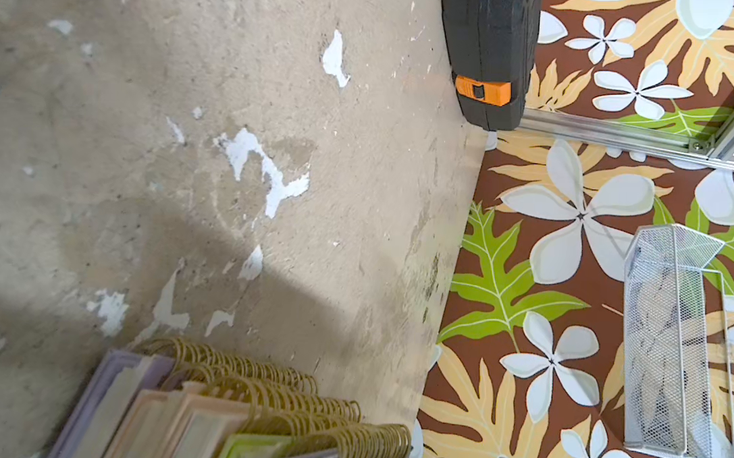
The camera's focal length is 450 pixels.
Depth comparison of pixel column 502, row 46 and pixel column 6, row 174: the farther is pixel column 502, row 46.
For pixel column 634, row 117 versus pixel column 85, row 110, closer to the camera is pixel column 85, row 110.
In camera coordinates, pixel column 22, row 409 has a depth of 12.6 centimetres.
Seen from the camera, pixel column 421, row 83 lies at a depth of 34.6 centimetres.
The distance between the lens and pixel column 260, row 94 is 17.3 centimetres.
